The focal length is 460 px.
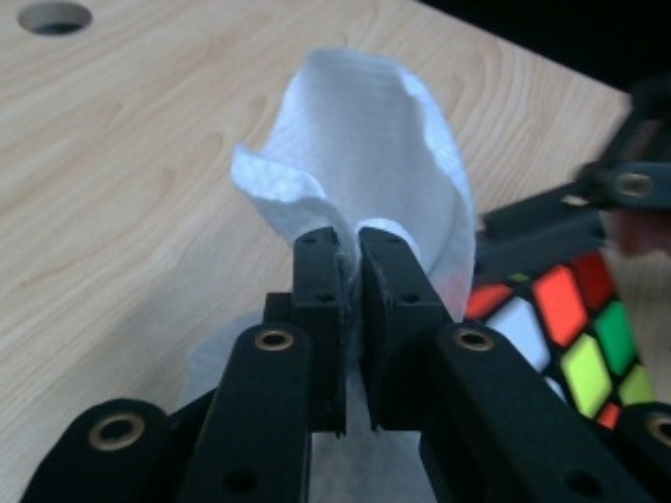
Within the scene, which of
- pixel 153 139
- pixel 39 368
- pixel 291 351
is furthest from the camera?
pixel 153 139

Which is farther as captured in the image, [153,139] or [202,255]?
[153,139]

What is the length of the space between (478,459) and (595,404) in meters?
0.07

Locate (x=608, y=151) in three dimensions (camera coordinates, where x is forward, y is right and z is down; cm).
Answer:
(10.8, 6.2, -2.3)

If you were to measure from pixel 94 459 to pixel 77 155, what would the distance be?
0.24 metres

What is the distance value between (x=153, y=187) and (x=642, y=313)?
279 mm

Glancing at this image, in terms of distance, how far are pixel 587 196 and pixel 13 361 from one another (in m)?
0.21

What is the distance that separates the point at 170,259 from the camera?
224 mm

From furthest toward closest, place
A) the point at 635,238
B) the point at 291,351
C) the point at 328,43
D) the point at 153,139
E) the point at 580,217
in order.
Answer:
1. the point at 328,43
2. the point at 153,139
3. the point at 635,238
4. the point at 580,217
5. the point at 291,351

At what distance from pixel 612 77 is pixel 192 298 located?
46.1cm

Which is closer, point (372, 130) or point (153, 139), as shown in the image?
point (372, 130)

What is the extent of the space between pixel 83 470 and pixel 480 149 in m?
0.32

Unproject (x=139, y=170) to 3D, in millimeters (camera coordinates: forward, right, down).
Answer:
(253, -111, -46)

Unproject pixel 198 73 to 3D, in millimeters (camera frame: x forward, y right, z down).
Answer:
(314, -95, -124)

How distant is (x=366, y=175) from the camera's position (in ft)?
0.36

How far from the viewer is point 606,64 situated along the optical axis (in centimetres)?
46.7

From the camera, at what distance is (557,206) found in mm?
109

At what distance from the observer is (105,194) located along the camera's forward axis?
0.782 feet

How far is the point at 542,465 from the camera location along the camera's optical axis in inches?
1.94

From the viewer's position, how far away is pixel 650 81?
106 millimetres

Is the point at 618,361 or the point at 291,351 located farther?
the point at 618,361

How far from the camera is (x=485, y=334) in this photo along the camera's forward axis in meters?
0.07

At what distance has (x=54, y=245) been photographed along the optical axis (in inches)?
8.47
